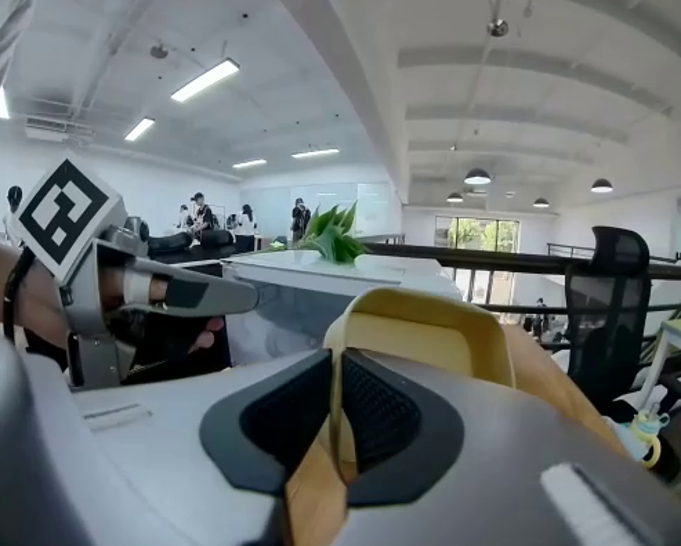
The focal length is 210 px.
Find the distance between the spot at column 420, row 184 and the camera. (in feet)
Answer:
17.7 feet
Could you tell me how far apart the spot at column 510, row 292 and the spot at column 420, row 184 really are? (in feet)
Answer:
12.1 feet
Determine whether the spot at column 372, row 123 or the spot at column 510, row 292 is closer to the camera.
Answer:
the spot at column 372, row 123
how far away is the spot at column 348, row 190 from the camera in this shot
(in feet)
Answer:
16.6 feet
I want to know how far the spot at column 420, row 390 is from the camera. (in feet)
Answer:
0.2 feet
